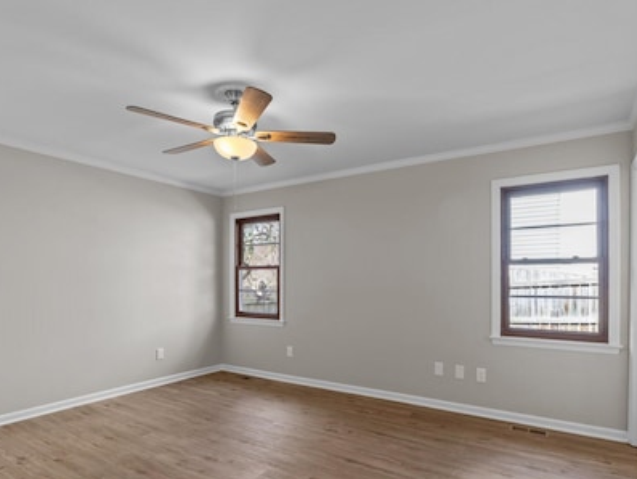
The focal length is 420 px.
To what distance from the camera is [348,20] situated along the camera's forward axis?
2.22m

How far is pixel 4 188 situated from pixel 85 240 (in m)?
0.84

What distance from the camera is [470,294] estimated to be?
13.3 ft

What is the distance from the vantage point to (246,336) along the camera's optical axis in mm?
5702

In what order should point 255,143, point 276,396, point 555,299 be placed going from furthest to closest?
point 276,396 → point 555,299 → point 255,143

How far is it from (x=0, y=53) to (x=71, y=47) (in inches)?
17.8

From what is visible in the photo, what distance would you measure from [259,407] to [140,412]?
45.9 inches

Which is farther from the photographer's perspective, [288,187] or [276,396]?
[288,187]

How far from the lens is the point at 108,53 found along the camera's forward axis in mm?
2535

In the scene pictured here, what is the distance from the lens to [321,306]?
5.06 meters

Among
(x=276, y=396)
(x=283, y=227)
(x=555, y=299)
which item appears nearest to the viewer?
(x=555, y=299)

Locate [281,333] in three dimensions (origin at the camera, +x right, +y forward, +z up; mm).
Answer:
(-483, 5356, -1251)

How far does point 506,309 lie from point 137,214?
4200mm

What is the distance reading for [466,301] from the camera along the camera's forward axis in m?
4.08

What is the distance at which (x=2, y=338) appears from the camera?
3.78 metres

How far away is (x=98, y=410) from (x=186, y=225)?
8.10ft

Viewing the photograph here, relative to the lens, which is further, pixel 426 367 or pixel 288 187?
pixel 288 187

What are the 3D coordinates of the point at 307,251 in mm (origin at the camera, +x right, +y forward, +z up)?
(-141, 5252, -179)

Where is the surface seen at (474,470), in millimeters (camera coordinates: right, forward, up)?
(1089, 2761, -1620)

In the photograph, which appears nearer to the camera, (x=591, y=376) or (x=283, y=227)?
(x=591, y=376)

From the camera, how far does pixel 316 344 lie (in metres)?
5.02

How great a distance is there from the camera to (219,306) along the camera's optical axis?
5.97 meters

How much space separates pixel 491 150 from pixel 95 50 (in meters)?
3.35
